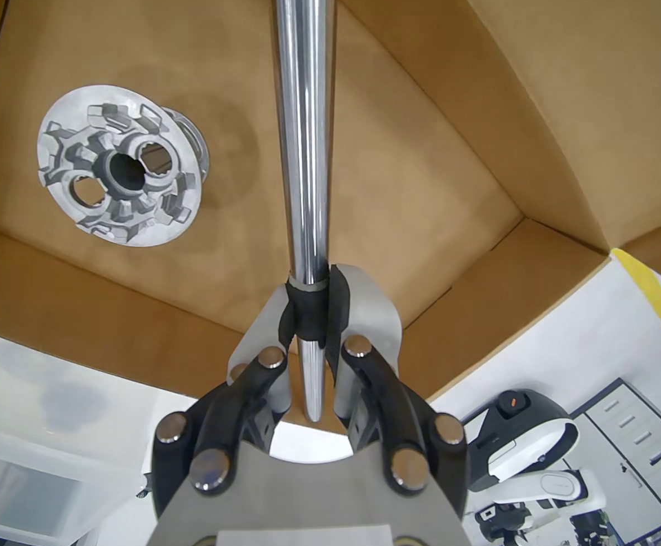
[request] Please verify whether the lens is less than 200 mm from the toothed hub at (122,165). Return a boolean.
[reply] True
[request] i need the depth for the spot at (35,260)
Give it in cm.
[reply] 14.4 cm.
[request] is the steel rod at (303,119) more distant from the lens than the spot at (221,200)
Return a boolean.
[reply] False
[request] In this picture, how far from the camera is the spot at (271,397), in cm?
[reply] Somewhere near 8.0 cm.
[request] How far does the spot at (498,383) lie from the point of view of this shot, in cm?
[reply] Around 137.7 cm.
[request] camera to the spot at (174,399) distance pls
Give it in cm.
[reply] 26.3 cm or so.
